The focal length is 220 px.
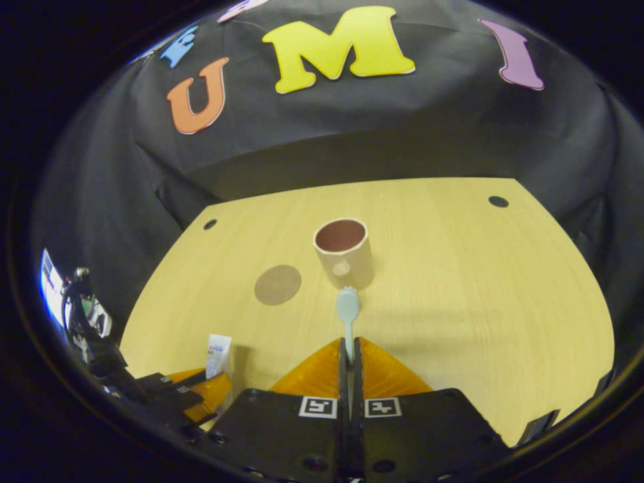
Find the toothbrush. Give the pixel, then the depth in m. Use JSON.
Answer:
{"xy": [348, 314], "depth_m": 0.136}

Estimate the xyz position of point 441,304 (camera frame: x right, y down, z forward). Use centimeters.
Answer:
(15.9, 9.3, 25.4)

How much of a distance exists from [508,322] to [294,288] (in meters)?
0.330

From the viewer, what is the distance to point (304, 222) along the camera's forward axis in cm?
50.3

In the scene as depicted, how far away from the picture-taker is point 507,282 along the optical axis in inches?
9.40

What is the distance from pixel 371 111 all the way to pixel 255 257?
18.11 inches

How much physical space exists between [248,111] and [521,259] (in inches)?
29.34

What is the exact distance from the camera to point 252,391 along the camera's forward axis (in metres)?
0.069

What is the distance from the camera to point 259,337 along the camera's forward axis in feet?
0.963

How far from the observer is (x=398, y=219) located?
0.422m

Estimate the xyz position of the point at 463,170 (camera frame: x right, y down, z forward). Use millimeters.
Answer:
(372, -231, 482)

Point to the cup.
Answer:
(342, 252)

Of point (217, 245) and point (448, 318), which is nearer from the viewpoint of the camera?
point (448, 318)

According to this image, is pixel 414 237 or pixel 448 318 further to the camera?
pixel 414 237

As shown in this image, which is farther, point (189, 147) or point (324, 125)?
point (189, 147)

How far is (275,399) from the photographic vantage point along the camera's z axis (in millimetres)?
65

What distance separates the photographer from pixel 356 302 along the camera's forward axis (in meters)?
0.138

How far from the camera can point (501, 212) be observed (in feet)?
1.167

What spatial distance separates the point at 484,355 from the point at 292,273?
0.331 meters
